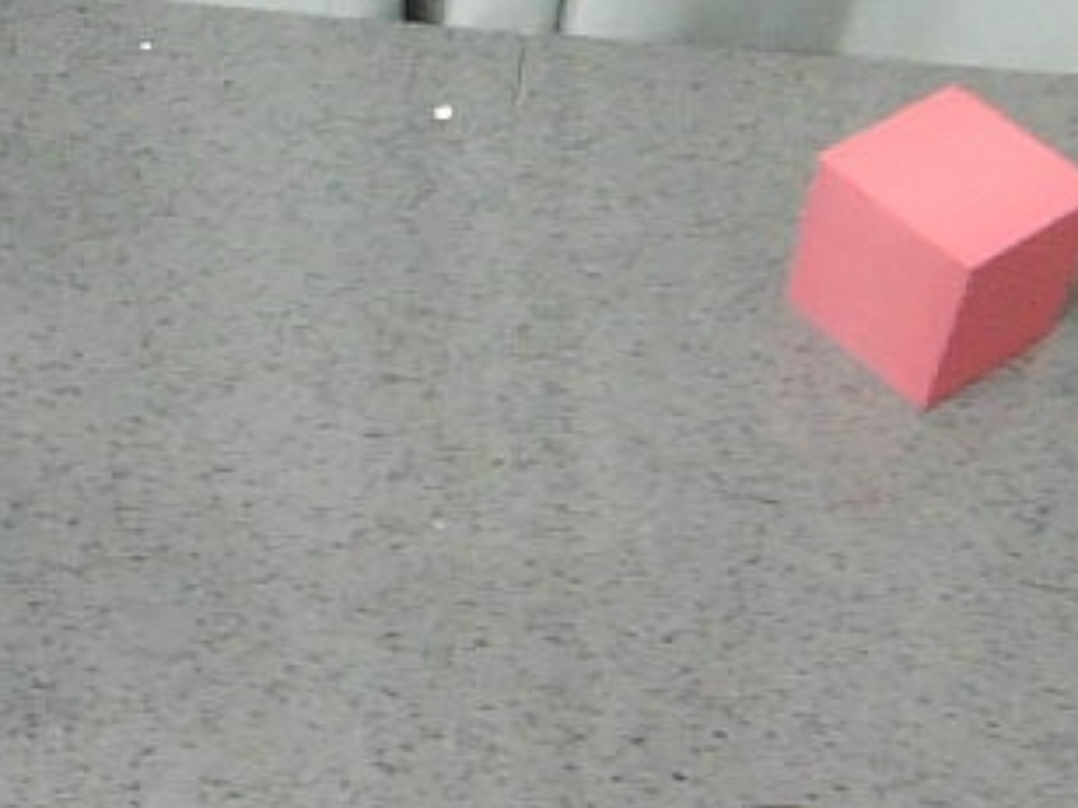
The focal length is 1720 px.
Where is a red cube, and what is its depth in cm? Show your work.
Position in the image: (943, 236)
Edges: (859, 356), (1014, 127)
Apparent size = sqrt((1014 - 859)^2 + (356 - 127)^2) = 277 px
True size ≈ 8.2 cm
Depth = focal length * true size / apparent size = 1720 * 8.2 / 277 = 50.9 cm
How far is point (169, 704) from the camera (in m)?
0.438
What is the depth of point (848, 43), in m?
0.697
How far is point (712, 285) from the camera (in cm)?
55.4
